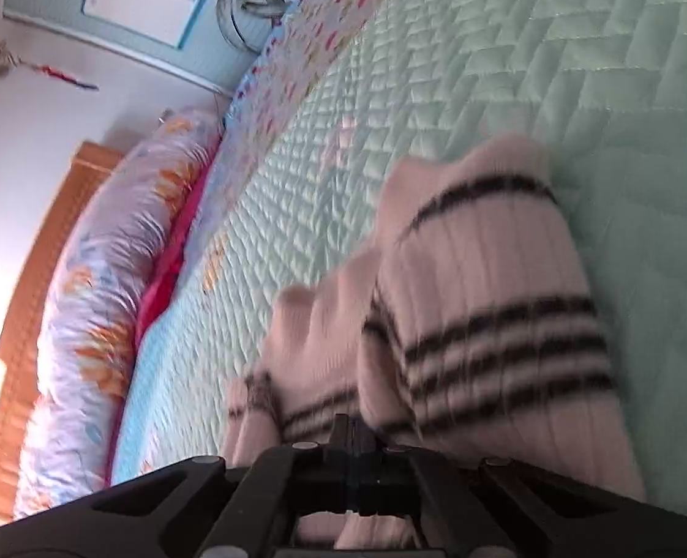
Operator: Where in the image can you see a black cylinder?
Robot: not visible
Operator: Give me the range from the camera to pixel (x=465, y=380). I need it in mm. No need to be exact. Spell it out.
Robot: one hundred one millimetres
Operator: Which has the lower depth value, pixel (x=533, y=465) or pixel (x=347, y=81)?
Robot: pixel (x=533, y=465)
